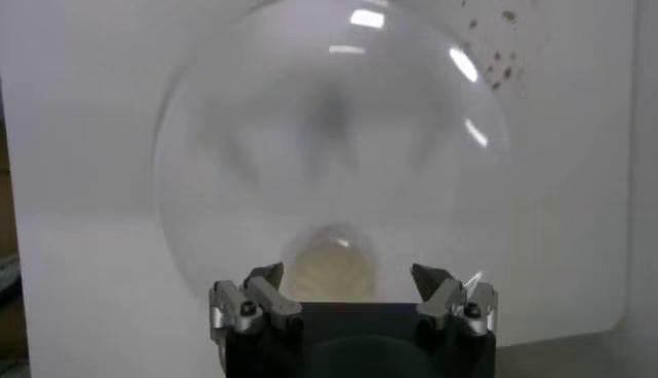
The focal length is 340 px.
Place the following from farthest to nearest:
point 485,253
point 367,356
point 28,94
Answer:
point 485,253 → point 28,94 → point 367,356

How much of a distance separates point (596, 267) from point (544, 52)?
0.742 feet

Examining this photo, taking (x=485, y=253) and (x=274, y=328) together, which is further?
(x=485, y=253)

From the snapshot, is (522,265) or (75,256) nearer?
(75,256)

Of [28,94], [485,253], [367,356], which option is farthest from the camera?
[485,253]

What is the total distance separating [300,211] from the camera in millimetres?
295

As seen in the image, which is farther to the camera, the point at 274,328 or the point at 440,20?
the point at 440,20

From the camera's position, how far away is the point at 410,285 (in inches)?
12.50

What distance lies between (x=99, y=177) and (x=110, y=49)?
0.329 feet

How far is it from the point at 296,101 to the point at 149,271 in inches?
7.44

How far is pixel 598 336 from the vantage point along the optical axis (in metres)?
0.38

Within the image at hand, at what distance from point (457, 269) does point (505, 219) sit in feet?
0.22

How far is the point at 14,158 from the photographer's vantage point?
0.858 ft

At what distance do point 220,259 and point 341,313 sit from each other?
0.16 meters

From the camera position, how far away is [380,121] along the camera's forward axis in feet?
0.97

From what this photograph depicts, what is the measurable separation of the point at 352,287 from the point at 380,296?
0.093 ft

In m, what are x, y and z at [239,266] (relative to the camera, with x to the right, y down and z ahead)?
(-0.077, 0.067, 0.292)

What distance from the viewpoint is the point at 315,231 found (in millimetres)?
299

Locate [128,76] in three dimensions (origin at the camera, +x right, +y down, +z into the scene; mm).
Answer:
(-158, -88, 266)

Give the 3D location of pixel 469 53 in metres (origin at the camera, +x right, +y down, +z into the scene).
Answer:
(0.127, -0.122, 0.302)

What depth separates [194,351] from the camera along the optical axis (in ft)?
0.97

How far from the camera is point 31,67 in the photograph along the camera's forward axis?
0.26 metres

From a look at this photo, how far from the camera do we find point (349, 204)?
11.84 inches
